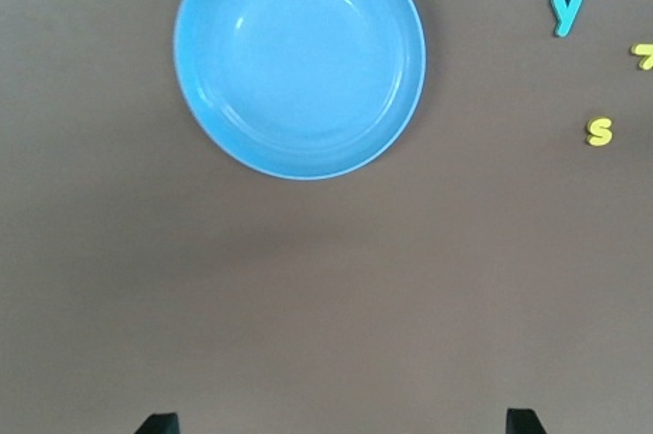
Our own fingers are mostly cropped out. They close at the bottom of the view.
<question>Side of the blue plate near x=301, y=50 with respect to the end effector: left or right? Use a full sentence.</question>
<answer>To grasp the blue plate near x=301, y=50, the jaws have to slide left.</answer>
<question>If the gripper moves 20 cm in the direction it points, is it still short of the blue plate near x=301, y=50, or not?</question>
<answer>yes</answer>
